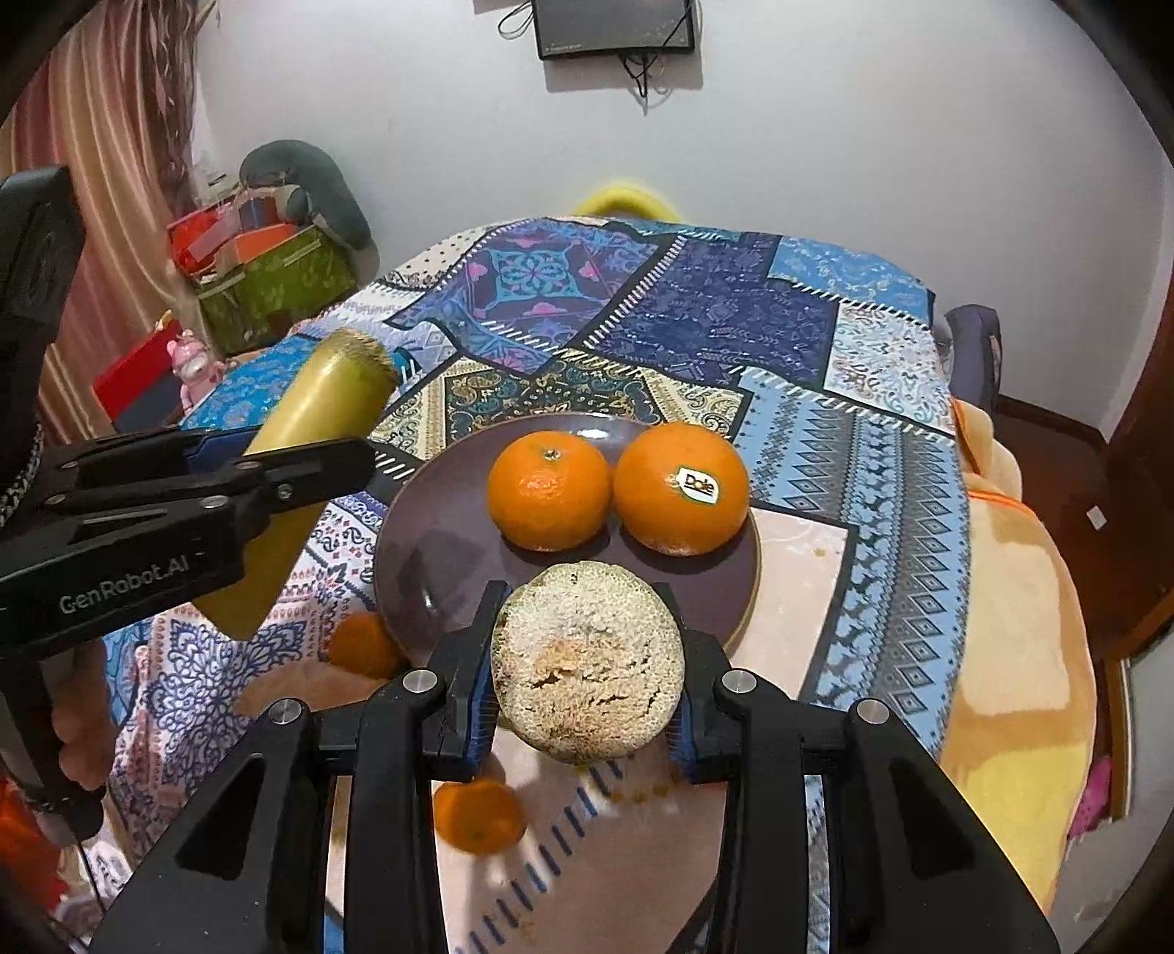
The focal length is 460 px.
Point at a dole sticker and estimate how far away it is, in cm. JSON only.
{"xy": [698, 486], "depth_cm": 19.0}
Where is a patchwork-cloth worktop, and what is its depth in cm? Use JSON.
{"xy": [808, 368], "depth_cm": 33.5}
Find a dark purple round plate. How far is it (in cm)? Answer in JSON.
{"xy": [434, 529], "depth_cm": 24.0}
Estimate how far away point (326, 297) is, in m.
1.317
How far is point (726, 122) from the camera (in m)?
0.832
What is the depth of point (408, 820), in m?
0.046
